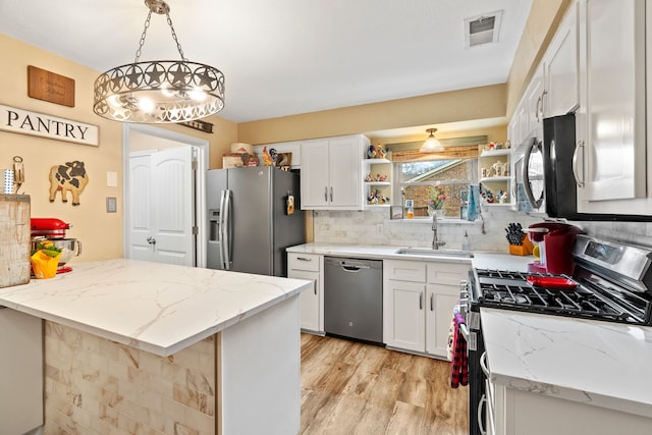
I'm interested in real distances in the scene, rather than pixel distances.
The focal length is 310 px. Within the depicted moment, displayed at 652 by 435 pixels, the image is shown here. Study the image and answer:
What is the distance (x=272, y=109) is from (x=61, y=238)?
2.33m

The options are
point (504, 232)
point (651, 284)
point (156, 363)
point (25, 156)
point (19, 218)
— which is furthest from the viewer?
point (504, 232)

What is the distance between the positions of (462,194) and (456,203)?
108mm

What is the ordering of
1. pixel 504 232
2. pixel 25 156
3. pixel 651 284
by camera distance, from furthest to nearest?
pixel 504 232, pixel 25 156, pixel 651 284

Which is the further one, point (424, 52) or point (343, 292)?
point (343, 292)

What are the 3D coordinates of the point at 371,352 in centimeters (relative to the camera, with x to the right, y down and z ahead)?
(41, 123, 283)

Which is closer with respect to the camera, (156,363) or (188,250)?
(156,363)

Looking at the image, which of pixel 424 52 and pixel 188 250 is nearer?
pixel 424 52

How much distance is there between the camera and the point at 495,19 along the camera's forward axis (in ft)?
6.19

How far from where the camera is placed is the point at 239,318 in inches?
46.7

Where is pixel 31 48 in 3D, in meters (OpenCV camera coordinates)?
(-2.01, -1.15, 2.13)

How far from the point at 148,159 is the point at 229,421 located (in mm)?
3481

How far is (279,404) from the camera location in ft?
5.08

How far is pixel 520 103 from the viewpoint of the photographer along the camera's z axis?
2201 mm

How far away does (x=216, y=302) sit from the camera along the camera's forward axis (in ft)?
4.41

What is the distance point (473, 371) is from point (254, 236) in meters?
2.40

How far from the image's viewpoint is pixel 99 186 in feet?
8.26

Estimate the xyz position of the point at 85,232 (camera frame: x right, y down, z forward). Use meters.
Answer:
(-1.87, 0.12, 2.42)

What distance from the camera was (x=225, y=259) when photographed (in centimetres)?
334

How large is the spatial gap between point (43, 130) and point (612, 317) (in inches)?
128

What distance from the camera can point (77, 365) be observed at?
1.57 meters

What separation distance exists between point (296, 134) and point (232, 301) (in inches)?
107

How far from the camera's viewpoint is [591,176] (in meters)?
0.96
